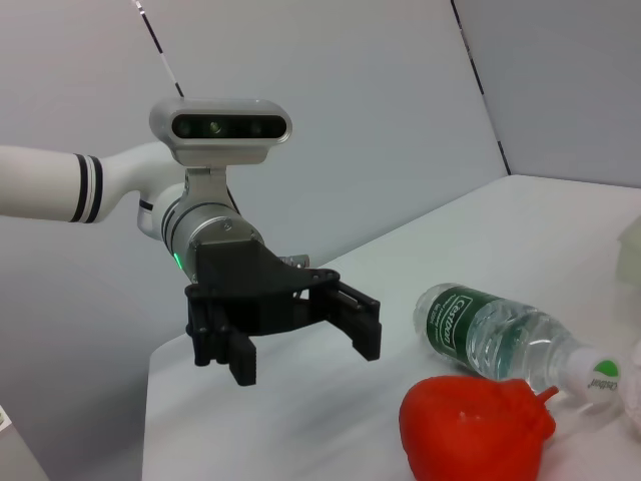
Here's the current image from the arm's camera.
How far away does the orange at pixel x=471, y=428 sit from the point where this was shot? ~32.7 centimeters.
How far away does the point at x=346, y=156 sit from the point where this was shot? ~87.0 centimeters.
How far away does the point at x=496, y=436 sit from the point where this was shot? ~32.4 centimeters.
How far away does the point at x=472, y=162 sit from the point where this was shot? ~92.3 centimeters.
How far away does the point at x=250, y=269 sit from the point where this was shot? ~36.5 centimeters.
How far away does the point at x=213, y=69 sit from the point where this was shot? ~79.9 centimeters.
